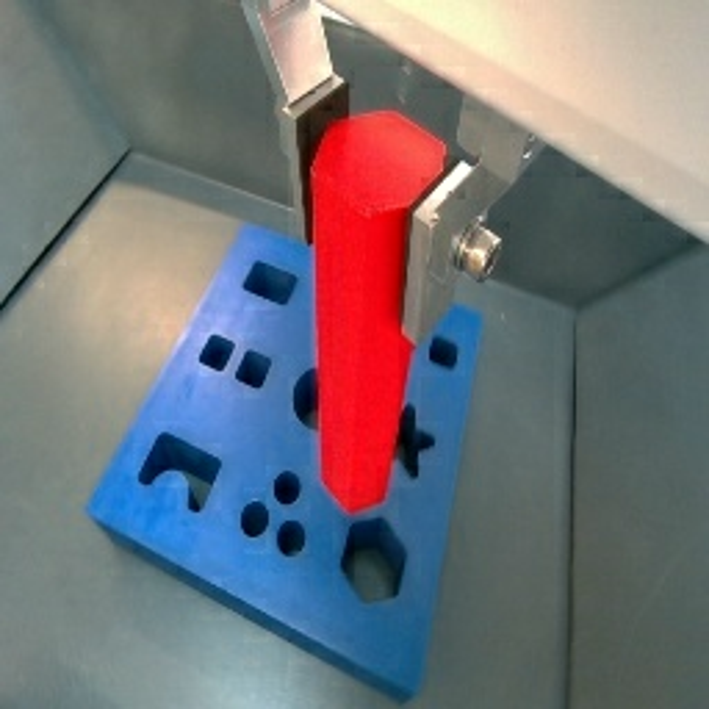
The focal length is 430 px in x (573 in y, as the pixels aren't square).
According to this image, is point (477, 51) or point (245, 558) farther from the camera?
point (245, 558)

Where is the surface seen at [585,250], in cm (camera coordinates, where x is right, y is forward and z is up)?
(23.0, 41.2, 7.5)

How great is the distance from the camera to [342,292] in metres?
0.125

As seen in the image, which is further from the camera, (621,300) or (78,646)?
(621,300)

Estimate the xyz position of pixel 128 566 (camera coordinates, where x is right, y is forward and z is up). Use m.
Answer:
(-0.161, 0.317, -0.118)

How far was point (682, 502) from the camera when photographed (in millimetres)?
282

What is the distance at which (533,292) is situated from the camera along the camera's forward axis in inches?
17.95

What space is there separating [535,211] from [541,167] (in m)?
0.034

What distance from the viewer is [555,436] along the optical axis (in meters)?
0.384

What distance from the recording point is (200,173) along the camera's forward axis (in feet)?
1.687

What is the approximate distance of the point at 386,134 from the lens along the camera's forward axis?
0.122 m

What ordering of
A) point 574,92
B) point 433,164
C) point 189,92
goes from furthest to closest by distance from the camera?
point 189,92, point 433,164, point 574,92

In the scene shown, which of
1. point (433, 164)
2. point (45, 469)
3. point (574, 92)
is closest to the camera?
point (574, 92)

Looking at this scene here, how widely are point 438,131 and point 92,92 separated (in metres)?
0.401

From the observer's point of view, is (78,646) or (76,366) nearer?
(78,646)

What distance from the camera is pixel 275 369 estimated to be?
34.0cm

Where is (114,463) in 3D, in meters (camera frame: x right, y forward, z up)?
(-0.161, 0.299, -0.057)

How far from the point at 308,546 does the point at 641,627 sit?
0.709ft

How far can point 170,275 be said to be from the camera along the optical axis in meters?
0.444

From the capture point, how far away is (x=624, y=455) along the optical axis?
0.334 metres

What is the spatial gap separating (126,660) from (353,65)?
0.404 meters

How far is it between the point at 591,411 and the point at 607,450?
0.036 metres

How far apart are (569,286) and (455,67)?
16.23 inches
